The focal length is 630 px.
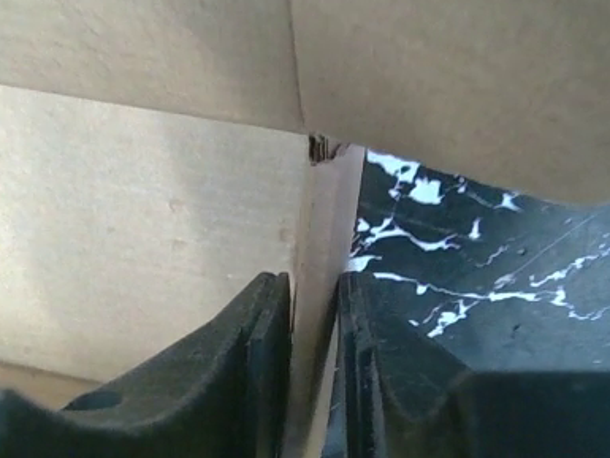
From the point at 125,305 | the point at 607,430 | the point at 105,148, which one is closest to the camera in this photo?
the point at 607,430

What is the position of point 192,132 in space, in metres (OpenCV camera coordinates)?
(-0.026, -0.022, 0.144)

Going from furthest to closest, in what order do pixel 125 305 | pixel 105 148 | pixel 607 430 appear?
pixel 125 305, pixel 105 148, pixel 607 430

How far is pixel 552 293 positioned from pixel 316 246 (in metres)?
0.065

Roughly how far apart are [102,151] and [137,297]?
4.1 cm

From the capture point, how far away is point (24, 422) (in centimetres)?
3.7

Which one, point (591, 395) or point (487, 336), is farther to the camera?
point (487, 336)

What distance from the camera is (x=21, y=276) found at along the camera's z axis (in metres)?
0.172

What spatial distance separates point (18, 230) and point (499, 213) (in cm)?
12.3

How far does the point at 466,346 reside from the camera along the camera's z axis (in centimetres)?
16.3

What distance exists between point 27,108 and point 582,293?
14.1 centimetres

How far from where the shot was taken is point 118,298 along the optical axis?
169 millimetres

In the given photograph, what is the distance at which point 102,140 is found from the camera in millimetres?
148

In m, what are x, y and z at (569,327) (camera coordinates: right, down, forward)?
(0.067, 0.025, 0.155)

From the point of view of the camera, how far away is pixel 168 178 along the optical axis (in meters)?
0.150

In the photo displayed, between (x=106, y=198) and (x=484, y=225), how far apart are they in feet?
0.305

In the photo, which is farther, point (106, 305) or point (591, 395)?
point (106, 305)

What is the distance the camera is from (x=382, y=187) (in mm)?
155

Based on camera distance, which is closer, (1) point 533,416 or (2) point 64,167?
(1) point 533,416

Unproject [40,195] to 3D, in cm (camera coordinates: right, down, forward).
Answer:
(-6.5, -0.8, 15.8)

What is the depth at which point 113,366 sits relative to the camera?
182 mm

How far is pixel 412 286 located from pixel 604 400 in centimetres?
12.7

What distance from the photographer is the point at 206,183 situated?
14.9 cm
